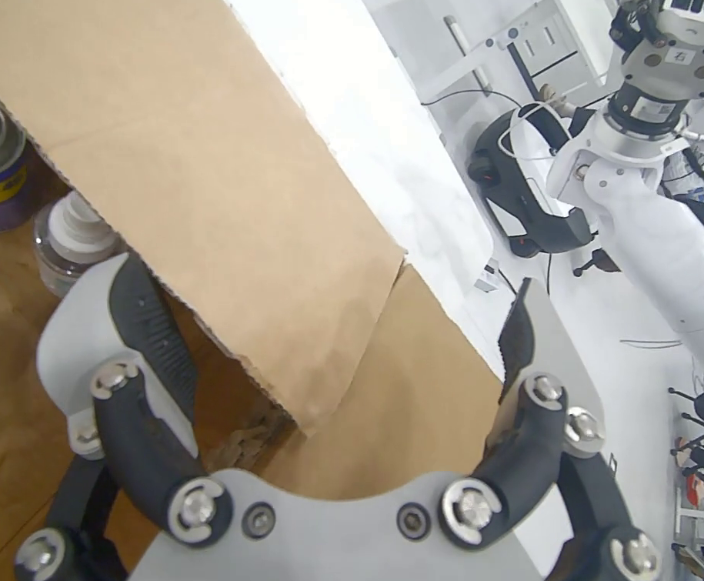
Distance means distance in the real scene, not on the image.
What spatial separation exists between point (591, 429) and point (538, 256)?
7.117 ft

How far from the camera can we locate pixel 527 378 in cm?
8.9

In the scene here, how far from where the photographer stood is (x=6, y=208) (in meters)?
0.177

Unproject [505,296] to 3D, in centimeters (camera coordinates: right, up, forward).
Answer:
(71.6, -2.8, 175.1)

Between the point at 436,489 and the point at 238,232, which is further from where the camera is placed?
the point at 238,232

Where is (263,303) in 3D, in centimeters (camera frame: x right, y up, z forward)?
(-3.5, -0.5, 14.6)

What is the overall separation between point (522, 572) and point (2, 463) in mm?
278

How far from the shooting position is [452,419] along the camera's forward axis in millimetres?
206

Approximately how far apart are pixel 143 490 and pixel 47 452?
0.220 meters

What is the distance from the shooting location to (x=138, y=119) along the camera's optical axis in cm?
12.3

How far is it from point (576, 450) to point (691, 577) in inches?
173.02

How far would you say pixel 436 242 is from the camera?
518 mm

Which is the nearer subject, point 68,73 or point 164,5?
point 68,73

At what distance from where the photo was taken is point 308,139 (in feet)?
0.598

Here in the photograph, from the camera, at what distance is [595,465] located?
0.266 feet

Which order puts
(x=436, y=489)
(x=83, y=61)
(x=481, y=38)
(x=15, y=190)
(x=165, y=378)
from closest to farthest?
(x=436, y=489) < (x=165, y=378) < (x=83, y=61) < (x=15, y=190) < (x=481, y=38)

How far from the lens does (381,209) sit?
45.7 centimetres

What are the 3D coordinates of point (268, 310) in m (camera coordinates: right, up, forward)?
(-0.033, -0.008, 0.147)

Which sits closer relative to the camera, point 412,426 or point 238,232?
point 238,232

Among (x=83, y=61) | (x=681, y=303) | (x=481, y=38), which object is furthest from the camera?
(x=481, y=38)

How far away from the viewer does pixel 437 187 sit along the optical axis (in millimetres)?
544

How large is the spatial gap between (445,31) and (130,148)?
2230 mm

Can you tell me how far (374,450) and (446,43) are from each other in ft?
7.145
